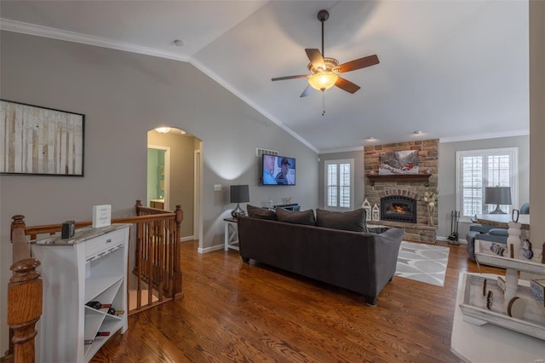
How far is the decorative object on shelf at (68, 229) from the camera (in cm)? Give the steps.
Edge pixels: (67, 220), (67, 239)
Physical size ~ 12.8 cm
Apparent size = 239 - 220 = 19 px
Focal length ~ 240 px
Distance = focal length * physical size / apparent size = 240 * 12.8 / 19 = 161.7 cm
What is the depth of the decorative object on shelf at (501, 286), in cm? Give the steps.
Edge pixels: (502, 276), (503, 294)
Physical size ~ 8.3 cm
Apparent size = sqrt((503 - 502)**2 + (294 - 276)**2) = 18 px
Distance = focal length * physical size / apparent size = 240 * 8.3 / 18 = 110.7 cm
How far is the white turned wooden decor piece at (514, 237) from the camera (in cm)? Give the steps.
Edge pixels: (514, 221), (514, 258)
Physical size ~ 20.3 cm
Apparent size = 258 - 221 = 37 px
Distance = focal length * physical size / apparent size = 240 * 20.3 / 37 = 131.7 cm
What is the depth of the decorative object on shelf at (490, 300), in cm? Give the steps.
Edge pixels: (490, 290), (489, 309)
Physical size ~ 8.1 cm
Apparent size = sqrt((490 - 489)**2 + (309 - 290)**2) = 19 px
Distance = focal length * physical size / apparent size = 240 * 8.1 / 19 = 102.3 cm
